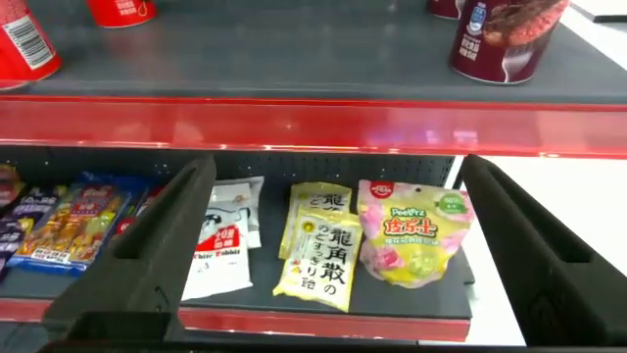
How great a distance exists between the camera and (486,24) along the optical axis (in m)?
0.229

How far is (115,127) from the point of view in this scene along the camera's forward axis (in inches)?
10.09

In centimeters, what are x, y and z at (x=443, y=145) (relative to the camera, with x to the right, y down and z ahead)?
(10.1, -2.5, 25.0)

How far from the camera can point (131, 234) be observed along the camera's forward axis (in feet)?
0.271

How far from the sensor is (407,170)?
0.716 m

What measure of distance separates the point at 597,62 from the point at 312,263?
0.472 metres

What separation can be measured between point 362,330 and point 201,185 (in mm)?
534

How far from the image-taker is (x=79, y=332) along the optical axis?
0.061 m

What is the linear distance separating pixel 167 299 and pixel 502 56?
0.872 feet

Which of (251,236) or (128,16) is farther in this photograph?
(251,236)

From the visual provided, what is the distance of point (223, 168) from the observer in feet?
2.405

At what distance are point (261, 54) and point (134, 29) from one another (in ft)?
0.562

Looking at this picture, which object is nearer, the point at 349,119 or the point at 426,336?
the point at 349,119

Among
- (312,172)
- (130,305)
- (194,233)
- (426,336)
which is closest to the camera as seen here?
(130,305)

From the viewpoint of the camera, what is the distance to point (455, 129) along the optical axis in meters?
0.245

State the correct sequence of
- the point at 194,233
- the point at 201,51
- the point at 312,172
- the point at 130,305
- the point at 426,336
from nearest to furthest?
the point at 130,305 < the point at 194,233 < the point at 201,51 < the point at 426,336 < the point at 312,172

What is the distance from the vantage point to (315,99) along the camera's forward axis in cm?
24.3

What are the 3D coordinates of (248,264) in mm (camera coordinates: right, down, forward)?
(-120, 160, 596)

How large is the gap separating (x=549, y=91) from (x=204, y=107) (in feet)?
0.854

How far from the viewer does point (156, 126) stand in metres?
0.254

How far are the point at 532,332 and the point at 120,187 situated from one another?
2.622ft

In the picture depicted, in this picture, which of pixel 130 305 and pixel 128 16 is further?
pixel 128 16

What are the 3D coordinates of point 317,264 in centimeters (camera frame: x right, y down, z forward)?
(0.8, 15.7, 58.7)
